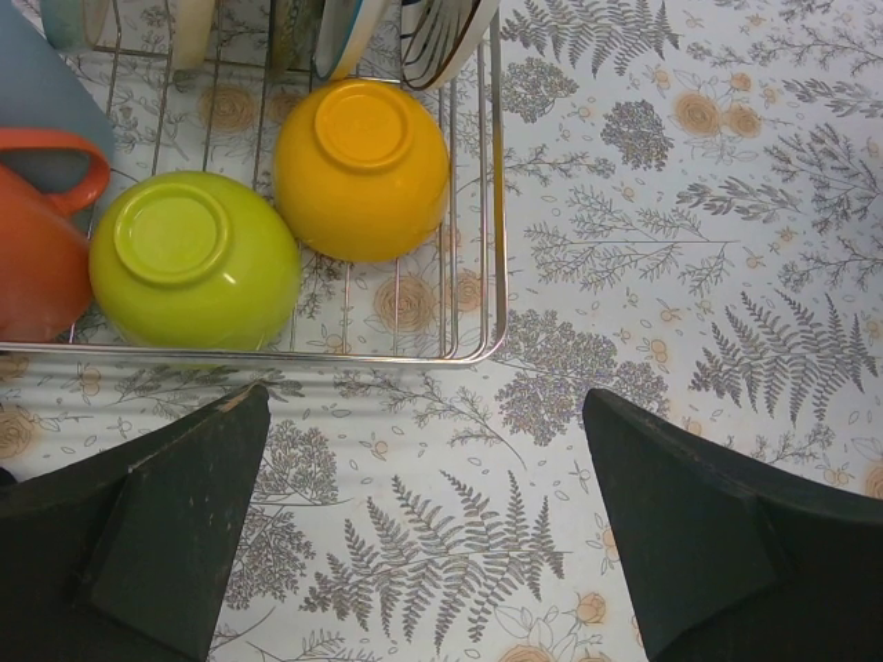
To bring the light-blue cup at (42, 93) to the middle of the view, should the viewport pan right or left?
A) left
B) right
A
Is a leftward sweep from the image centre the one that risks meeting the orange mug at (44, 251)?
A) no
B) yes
B
